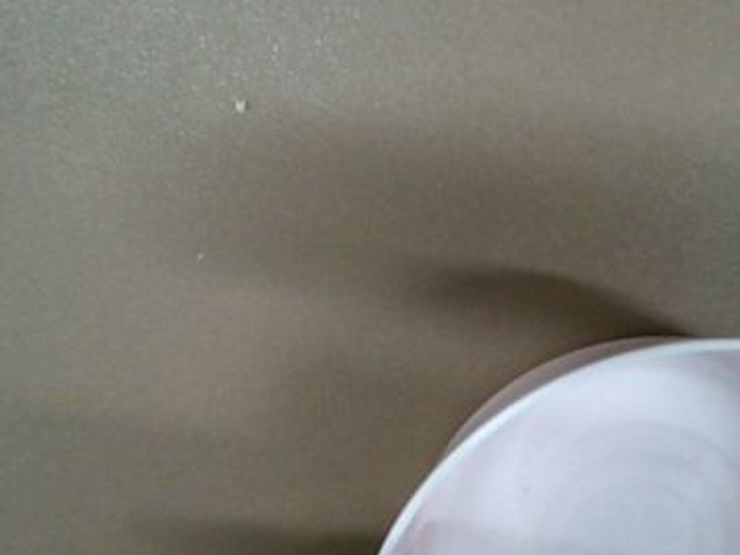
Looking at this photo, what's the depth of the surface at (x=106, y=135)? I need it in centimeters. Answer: Approximately 16.3 cm.
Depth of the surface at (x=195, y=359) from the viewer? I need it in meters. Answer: Approximately 0.169 m.
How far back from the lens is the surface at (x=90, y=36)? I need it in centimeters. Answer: Approximately 16.0 cm.
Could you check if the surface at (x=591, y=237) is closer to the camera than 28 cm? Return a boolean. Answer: True
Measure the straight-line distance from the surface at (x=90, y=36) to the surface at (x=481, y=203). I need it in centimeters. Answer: Approximately 8.0 cm.
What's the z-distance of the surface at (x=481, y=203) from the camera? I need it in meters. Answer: Approximately 0.161 m.
